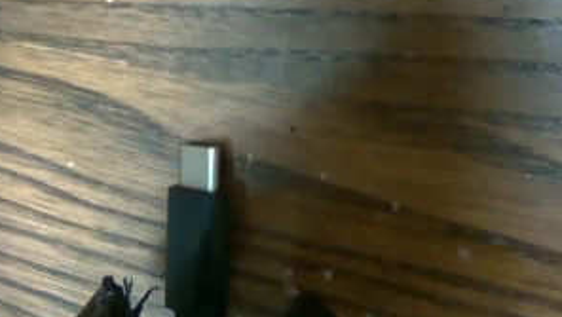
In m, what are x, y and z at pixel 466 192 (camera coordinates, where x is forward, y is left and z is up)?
(0.095, -0.027, -0.005)

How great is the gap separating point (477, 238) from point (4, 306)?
8.9 cm

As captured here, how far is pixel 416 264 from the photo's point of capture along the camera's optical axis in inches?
3.91

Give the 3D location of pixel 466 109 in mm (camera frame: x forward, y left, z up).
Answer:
(93, -27, 7)

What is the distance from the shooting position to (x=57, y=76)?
0.359ft

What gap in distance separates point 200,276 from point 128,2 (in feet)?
0.16

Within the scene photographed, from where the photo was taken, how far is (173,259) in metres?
0.10

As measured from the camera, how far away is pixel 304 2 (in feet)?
0.32

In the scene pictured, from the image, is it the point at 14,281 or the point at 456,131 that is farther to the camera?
the point at 14,281

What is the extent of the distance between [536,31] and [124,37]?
0.07 m

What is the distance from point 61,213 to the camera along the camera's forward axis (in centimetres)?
11.4

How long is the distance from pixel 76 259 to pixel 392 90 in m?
0.07

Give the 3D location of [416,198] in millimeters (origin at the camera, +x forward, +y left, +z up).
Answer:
(97, -20, -6)

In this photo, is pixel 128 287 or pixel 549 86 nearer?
pixel 549 86

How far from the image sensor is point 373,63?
0.10m

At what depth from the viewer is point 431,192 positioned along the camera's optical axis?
3.80 inches

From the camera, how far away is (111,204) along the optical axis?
11.1 cm

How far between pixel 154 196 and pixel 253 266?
0.069 ft

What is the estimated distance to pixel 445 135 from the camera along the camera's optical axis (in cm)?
9.5
